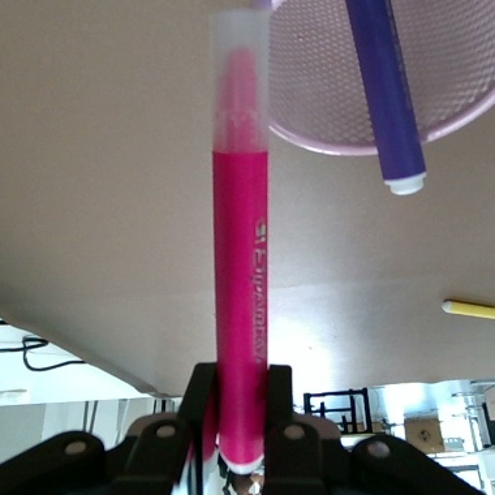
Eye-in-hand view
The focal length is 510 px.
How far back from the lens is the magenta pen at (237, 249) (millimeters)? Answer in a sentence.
The distance between the lens and the magenta pen at (237, 249) is 133 millimeters.

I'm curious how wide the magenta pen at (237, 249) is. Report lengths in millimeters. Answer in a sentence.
The breadth of the magenta pen at (237, 249) is about 14 millimeters.

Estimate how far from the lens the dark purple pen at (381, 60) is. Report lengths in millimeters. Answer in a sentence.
From the lens, the dark purple pen at (381, 60) is about 160 millimeters away.

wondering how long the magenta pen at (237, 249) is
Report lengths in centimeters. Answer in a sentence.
The length of the magenta pen at (237, 249) is about 12.8 centimeters.

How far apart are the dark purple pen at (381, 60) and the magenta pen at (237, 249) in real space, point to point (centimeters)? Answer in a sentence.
From the dark purple pen at (381, 60) to the magenta pen at (237, 249) it is 7.7 centimeters.

